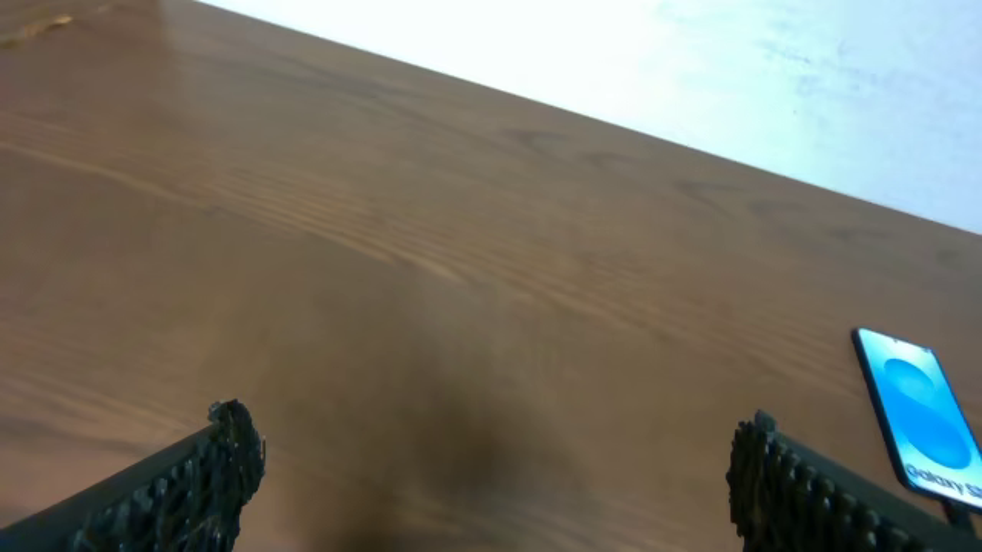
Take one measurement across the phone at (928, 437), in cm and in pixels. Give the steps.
Real span ≈ 15.3 cm
Edge pixels: (889, 335), (954, 503)
Apparent span = √((954 − 889)² + (503 − 335)²) = 180 px
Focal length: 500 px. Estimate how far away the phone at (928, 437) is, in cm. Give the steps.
Depth = focal length × real span ÷ apparent span = 500 × 15.3 ÷ 180 = 42.5 cm
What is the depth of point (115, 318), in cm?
31.8
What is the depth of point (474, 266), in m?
0.422
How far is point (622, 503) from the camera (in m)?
0.308
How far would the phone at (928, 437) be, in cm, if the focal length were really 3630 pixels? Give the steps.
Depth = focal length × real span ÷ apparent span = 3630 × 15.3 ÷ 180 = 308.6 cm
